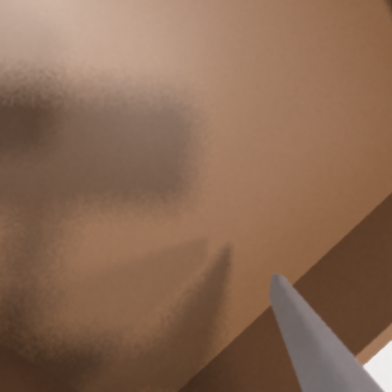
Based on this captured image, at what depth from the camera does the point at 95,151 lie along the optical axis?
0.327 ft

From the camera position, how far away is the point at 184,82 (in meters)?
0.103

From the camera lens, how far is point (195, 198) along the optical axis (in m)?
0.114

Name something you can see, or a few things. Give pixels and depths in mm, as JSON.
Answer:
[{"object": "tray", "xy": [107, 131], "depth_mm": 99}]

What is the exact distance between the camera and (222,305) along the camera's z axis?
0.422 ft

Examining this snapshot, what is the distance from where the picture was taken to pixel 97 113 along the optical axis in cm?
9.7

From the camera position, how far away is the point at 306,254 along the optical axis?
134 mm

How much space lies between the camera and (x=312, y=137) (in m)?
0.122
